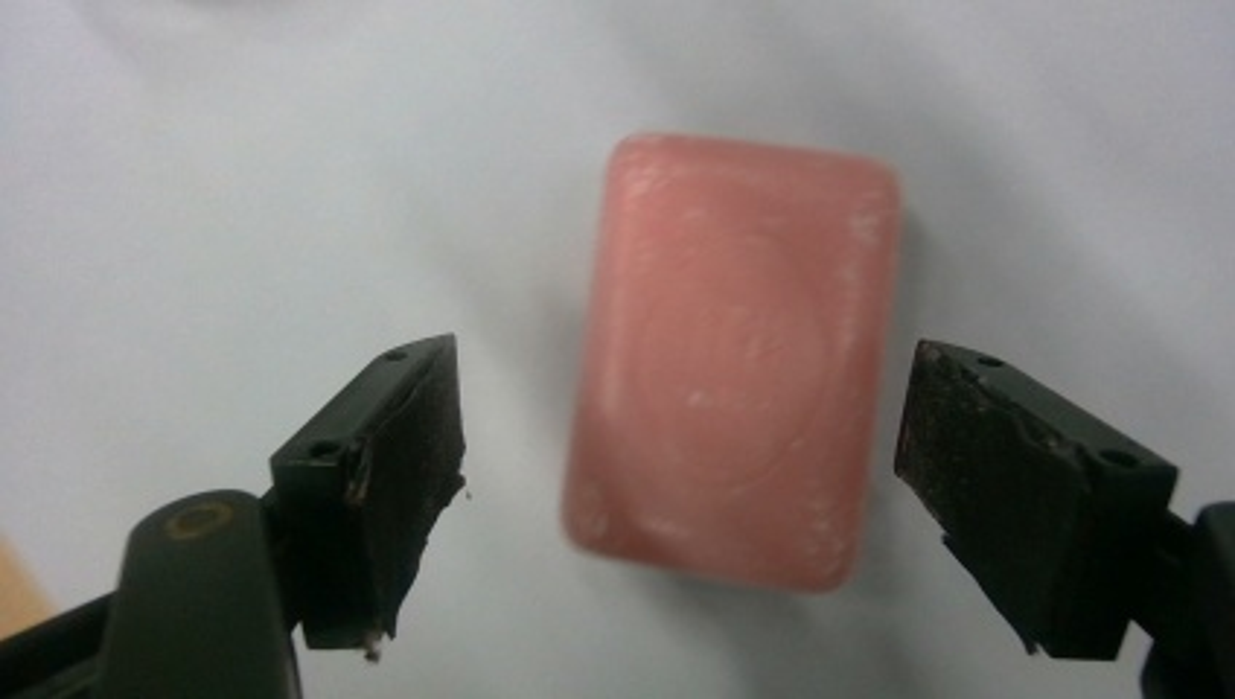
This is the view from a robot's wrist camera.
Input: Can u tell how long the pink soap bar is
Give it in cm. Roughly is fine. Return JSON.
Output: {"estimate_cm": 7}
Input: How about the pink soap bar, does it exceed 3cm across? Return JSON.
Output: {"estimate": true}
